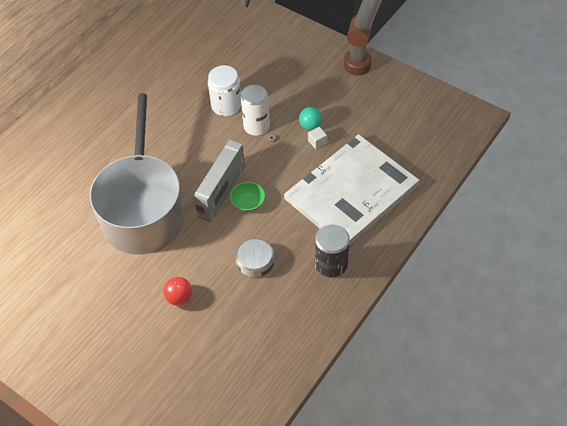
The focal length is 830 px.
Depth estimate for the pot at <138, 198>, please. No need to be exact.
Answer:
Around 197 cm
i need the depth for the bowl at <247, 196>
No need to be exact.
Answer:
Around 196 cm
Let me know the depth of the box at <352, 188>. No need to be exact.
Answer:
Around 194 cm
